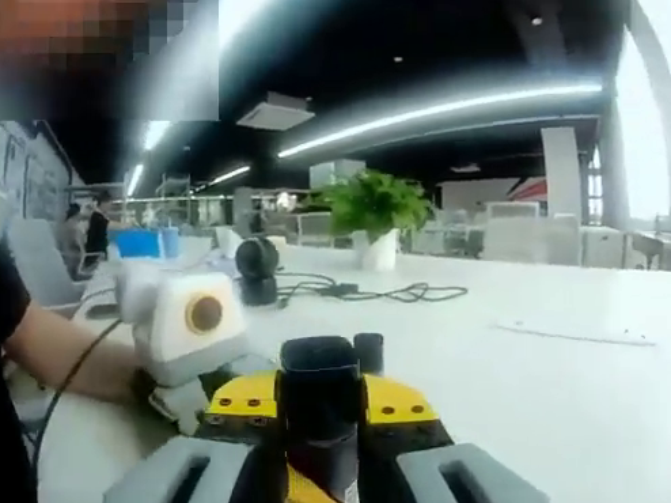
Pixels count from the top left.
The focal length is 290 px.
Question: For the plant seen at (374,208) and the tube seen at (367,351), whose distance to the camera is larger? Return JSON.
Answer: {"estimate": "plant"}

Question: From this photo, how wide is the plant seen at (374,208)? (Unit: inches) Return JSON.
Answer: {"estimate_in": 8}

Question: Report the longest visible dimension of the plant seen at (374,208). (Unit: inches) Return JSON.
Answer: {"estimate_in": 12}

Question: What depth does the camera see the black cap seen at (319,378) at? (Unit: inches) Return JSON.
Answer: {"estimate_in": 4}

